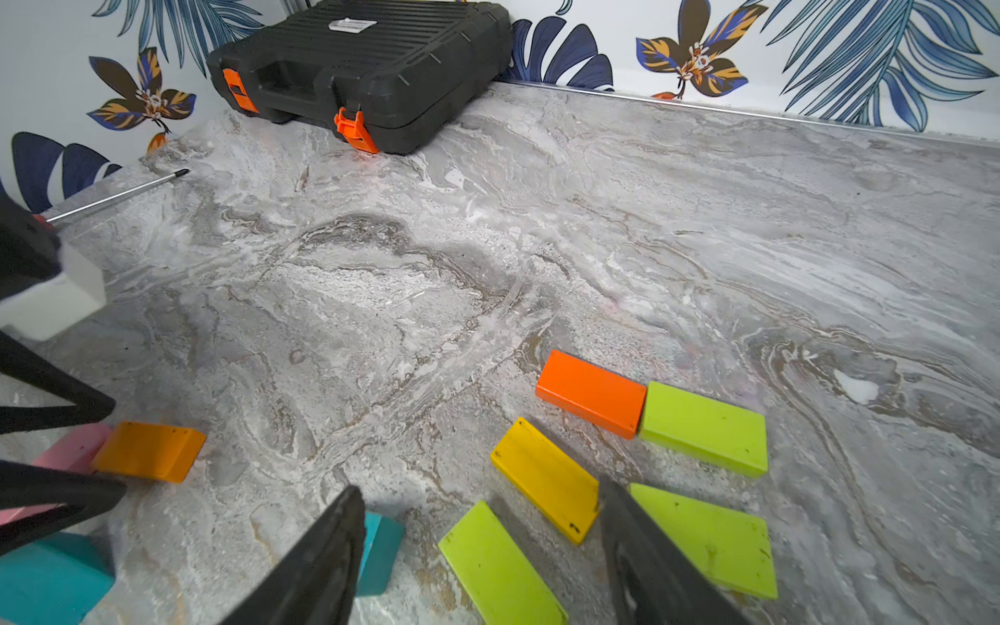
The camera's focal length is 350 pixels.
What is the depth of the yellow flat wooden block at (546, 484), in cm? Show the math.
Physical size ~ 3.0 cm
Edges: (531, 501), (570, 458)
Size in the image = sqrt((570 - 531)**2 + (501 - 458)**2) = 58 px
Depth = focal length * physical size / size in the image = 350 * 3.0 / 58 = 18.1 cm
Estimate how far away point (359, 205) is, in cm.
37.8
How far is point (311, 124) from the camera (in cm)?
50.4
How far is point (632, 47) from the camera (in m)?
0.470
